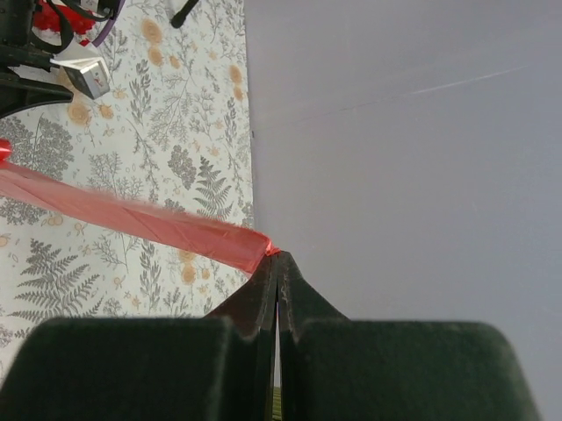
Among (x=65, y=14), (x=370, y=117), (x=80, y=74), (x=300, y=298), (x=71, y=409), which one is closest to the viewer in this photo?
(x=71, y=409)

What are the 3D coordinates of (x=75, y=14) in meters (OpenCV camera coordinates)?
(-0.251, -0.244, 0.415)

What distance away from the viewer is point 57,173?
0.42 meters

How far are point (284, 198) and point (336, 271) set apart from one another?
181 millimetres

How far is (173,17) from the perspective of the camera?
0.58 metres

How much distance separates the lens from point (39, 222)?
394mm

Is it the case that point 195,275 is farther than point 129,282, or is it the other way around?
point 195,275

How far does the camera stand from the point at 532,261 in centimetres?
49.1

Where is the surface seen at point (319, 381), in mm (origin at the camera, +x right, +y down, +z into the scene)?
(3, 15, 31)

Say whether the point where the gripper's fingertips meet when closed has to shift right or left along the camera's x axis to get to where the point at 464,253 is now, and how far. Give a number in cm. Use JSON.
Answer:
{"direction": "right", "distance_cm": 28.8}

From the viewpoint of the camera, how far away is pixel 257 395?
6.0cm

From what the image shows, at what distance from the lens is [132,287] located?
481 millimetres

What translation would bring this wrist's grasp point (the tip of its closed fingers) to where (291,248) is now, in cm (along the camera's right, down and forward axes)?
(2.2, 4.9, 53.5)

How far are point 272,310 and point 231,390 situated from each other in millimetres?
46

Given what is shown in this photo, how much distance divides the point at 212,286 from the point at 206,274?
0.087 ft

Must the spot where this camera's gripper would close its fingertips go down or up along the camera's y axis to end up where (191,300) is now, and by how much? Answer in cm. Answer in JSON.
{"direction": "down", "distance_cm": 12.2}

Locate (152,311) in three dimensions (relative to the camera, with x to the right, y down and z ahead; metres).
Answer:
(-0.189, 0.143, 0.503)

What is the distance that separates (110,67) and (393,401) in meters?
0.57

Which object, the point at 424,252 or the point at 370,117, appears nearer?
the point at 424,252

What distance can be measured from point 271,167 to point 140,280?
352mm

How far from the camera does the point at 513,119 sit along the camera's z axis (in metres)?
0.50

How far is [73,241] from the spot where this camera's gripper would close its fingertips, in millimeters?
375

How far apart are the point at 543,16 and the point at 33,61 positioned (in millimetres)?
640

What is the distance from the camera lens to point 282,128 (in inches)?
28.06

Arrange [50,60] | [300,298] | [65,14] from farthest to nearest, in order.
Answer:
1. [65,14]
2. [50,60]
3. [300,298]

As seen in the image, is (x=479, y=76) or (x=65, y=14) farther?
(x=479, y=76)

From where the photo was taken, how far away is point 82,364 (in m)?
0.03
